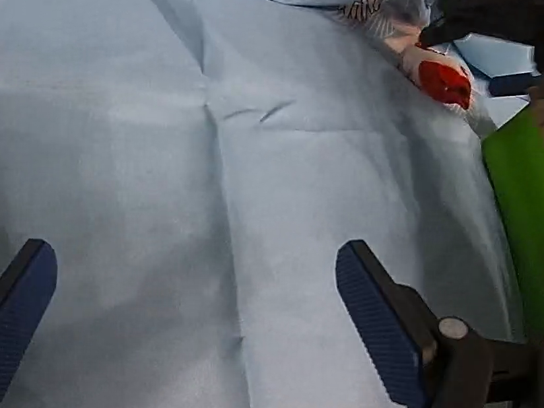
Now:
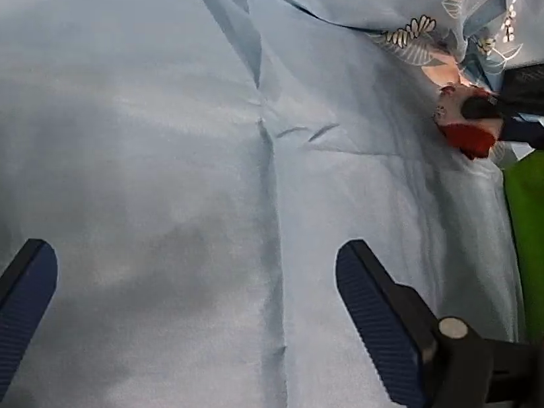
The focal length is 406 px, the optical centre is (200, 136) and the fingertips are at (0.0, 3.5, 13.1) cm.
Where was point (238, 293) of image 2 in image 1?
[190, 282]
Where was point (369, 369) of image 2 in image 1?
[348, 358]
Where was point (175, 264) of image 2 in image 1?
[128, 257]
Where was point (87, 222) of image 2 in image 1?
[41, 220]
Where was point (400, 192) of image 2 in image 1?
[367, 167]
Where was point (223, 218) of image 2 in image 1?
[170, 205]
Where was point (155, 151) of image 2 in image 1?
[102, 143]
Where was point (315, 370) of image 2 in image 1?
[283, 359]
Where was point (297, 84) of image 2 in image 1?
[247, 65]
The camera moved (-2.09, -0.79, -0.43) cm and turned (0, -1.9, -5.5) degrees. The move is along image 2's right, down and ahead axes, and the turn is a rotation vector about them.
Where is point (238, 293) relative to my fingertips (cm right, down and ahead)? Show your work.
Same point in image 1: (190, 282)
Lens distortion: small
Without the rotation = (190, 282) rotated by (0, 1.9, 5.5) degrees = (190, 281)
Shift in x = 190 − 238 = -48 px
Pixels from centre = 190 − 200 = -10 px
Depth = (focal length × move right − pixels from centre × move ahead) / shift = (406 × (-2.09) − (-10) × (-0.43)) / (-48) = (-848.54 − 4.3) / (-48) = -852.84 / (-48) = 17.8 cm
Right of the camera ≈ 1.8 cm
Down from the camera ≈ 7.3 cm
Offset = (right, down, depth) − fingertips = (1.8, 7.3, 17.8) − (0.0, 3.5, 13.1) = (1.8, 3.8, 4.7) cm
Is that point where the fingertips would close? no
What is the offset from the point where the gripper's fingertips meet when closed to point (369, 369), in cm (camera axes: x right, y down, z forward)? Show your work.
Same point in image 1: (348, 358)
Lens distortion: too large to triangulate
Estimated depth ≈ 16.6 cm
Right of the camera ≈ 8.5 cm
Down from the camera ≈ 11.7 cm
Offset = (right, down, depth) − fingertips = (8.5, 11.7, 16.6) − (0.0, 3.5, 13.1) = (8.5, 8.2, 3.5) cm
Is that point where the fingertips would close? no
